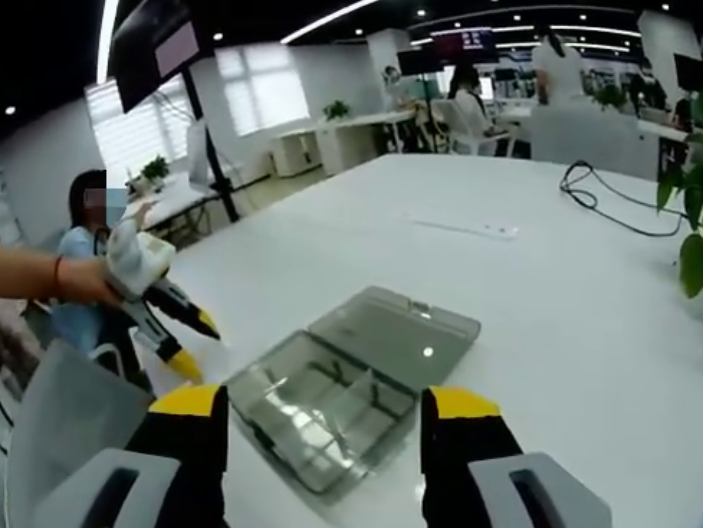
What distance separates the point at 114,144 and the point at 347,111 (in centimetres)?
380.1

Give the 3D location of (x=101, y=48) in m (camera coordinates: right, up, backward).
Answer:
(-2.893, 2.569, -1.956)

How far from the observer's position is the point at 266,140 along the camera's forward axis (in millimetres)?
5027

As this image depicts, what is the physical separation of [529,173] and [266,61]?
559.1cm

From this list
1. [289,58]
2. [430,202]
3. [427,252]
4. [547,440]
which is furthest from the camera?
[289,58]

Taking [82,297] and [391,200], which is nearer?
[82,297]

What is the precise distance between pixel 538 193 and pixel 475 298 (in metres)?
0.454

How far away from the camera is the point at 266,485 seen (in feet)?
0.693

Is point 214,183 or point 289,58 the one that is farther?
point 289,58

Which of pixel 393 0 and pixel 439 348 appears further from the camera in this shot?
pixel 393 0

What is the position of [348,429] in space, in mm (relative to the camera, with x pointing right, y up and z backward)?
(0, -156, -257)

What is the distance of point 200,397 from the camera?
0.089m

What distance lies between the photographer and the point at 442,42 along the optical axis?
6.916 ft

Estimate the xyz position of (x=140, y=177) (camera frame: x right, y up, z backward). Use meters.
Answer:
(-2.364, 0.969, -2.730)

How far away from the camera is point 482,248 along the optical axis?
0.488m

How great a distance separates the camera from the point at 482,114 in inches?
70.16

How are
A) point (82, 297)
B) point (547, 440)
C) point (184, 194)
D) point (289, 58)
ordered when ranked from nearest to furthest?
point (547, 440) < point (82, 297) < point (184, 194) < point (289, 58)

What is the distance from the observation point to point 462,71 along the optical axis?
1.794m

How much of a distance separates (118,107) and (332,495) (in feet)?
18.241

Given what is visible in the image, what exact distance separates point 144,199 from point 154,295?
2554 mm

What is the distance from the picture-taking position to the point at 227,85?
432.2cm

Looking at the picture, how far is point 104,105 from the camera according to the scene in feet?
10.397

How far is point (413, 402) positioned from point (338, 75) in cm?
678.1
